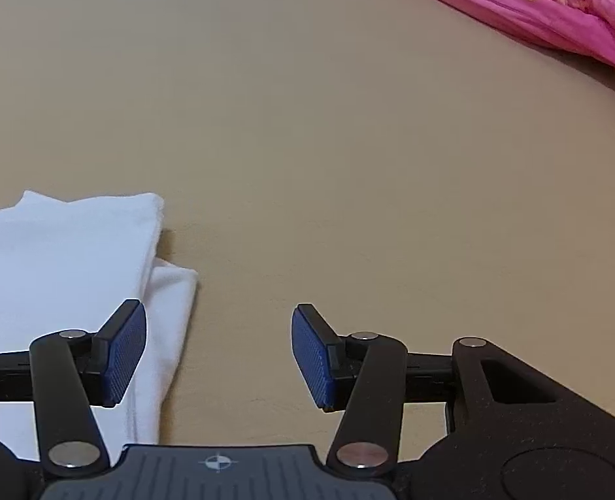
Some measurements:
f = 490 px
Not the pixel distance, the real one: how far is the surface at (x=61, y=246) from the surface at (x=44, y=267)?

approx. 0.021 metres

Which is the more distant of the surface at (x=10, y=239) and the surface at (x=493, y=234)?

the surface at (x=493, y=234)

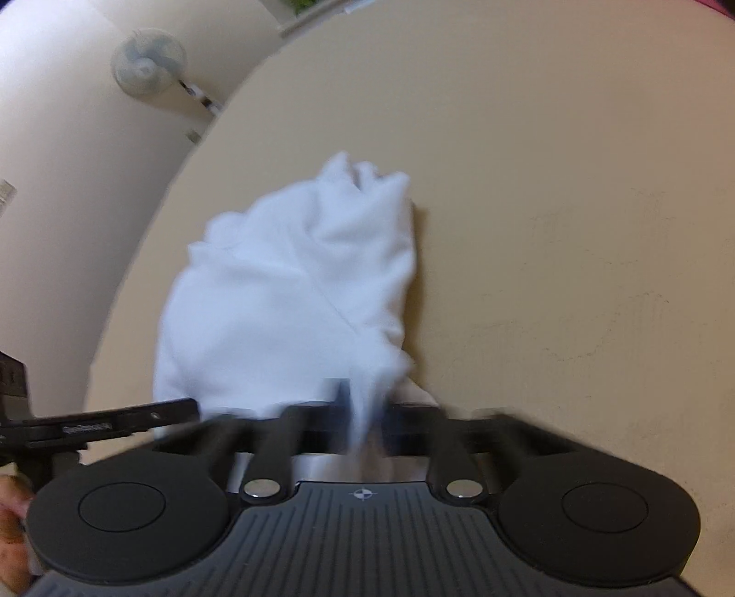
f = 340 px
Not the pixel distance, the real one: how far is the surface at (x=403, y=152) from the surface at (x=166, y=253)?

approx. 0.465 metres

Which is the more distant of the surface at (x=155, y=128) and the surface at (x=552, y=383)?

the surface at (x=155, y=128)

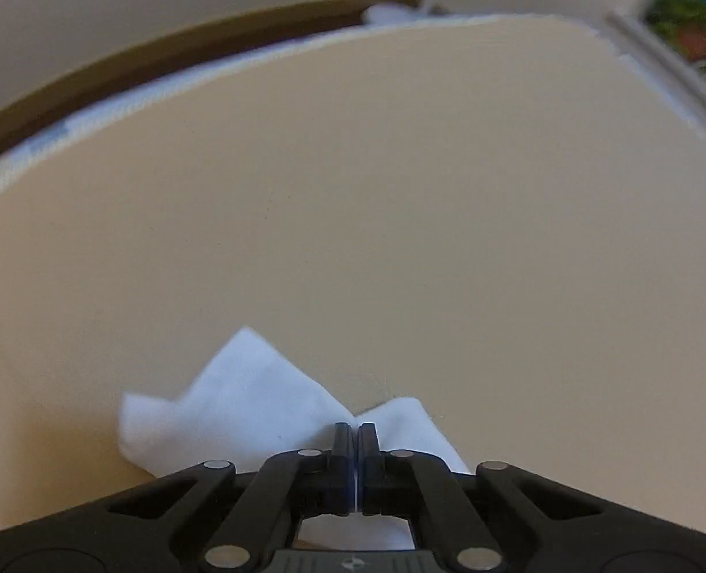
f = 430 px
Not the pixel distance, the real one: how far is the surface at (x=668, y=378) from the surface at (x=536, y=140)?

approx. 0.292 metres

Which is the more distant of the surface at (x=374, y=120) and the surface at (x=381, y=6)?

the surface at (x=381, y=6)

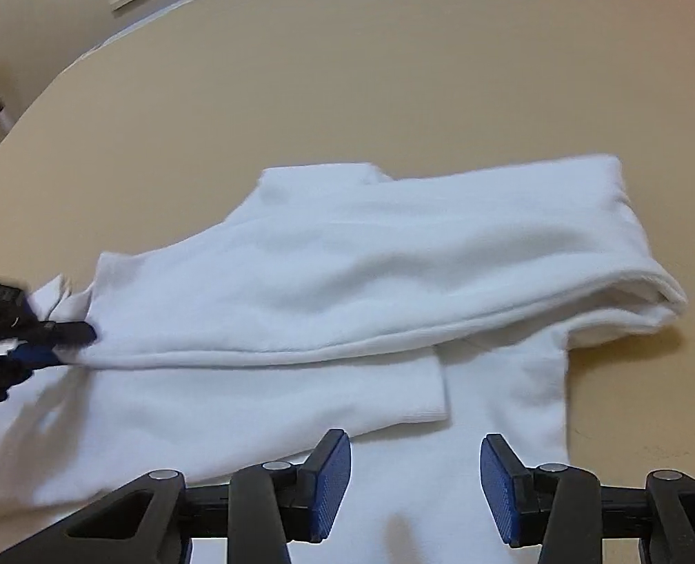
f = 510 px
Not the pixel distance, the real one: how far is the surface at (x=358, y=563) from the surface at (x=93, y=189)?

approx. 0.520 metres

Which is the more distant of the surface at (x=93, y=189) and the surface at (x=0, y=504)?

the surface at (x=93, y=189)

